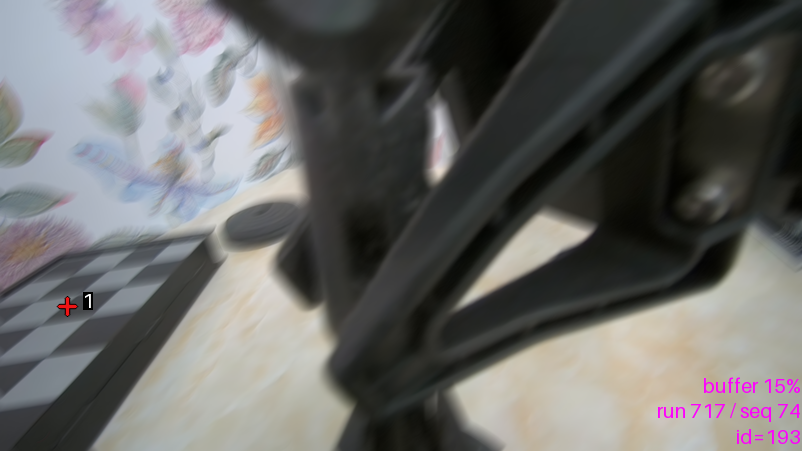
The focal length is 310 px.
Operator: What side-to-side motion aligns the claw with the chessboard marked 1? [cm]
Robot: 26.8 cm left
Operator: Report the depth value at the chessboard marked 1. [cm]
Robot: approx. 24.3 cm
